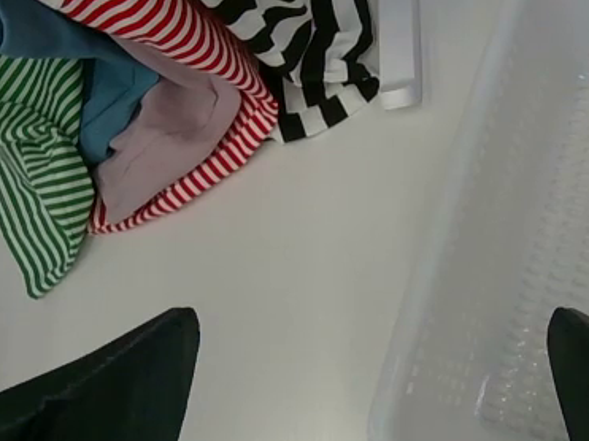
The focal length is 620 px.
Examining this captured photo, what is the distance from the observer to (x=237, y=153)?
53.6cm

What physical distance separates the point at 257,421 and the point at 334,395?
6.4cm

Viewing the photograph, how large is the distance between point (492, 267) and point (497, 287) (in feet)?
0.063

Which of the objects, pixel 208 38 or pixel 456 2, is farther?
pixel 456 2

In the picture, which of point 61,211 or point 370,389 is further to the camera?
point 61,211

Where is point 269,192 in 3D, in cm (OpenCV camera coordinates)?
(-1.9, -2.3, 52.7)

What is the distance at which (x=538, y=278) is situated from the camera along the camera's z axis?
41.6 cm

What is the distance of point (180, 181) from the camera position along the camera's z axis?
0.544 metres

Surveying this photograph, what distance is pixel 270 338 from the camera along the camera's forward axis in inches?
19.21

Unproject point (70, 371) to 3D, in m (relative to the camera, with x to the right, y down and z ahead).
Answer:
(-0.037, 0.025, 0.108)

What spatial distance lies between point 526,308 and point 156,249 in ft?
1.029

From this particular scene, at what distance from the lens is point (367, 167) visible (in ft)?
1.629

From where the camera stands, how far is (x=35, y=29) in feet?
1.447

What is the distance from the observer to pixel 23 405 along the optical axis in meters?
0.093

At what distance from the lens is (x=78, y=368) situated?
0.358ft

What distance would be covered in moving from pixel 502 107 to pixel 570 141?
0.094 m

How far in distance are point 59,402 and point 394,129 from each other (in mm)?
431

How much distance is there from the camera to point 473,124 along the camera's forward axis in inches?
14.24

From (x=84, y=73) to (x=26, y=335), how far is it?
0.241m

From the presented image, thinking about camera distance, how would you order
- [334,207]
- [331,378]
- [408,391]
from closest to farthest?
[408,391] < [331,378] < [334,207]

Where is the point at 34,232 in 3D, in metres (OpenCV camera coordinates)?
(-0.235, 0.012, 0.600)

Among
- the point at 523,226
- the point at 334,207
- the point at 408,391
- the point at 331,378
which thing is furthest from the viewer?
the point at 334,207

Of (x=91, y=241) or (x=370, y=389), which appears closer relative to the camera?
(x=370, y=389)
